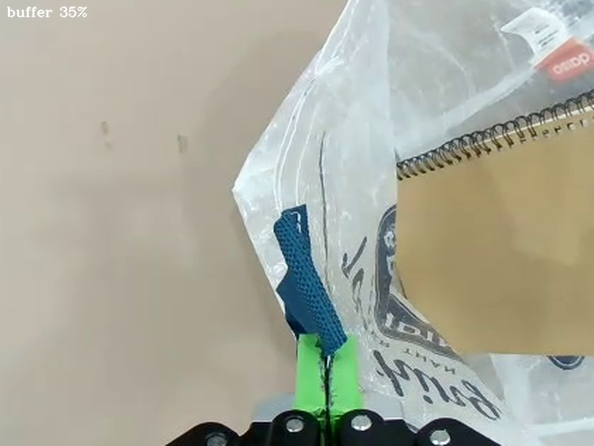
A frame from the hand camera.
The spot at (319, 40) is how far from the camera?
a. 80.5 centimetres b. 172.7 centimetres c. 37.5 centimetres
c

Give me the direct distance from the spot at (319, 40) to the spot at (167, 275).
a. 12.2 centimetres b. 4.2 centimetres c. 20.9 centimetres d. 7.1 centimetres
c

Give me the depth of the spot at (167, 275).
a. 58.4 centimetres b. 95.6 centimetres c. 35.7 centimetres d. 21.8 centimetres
c

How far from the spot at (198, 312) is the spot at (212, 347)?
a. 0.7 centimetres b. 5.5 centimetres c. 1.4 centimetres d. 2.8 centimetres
d

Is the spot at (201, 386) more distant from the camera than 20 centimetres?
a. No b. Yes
b

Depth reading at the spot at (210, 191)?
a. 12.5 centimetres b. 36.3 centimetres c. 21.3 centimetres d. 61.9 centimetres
b

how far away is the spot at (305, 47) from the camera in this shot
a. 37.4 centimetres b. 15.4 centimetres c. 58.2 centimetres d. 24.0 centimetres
a

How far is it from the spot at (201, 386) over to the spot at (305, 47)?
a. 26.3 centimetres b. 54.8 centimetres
a

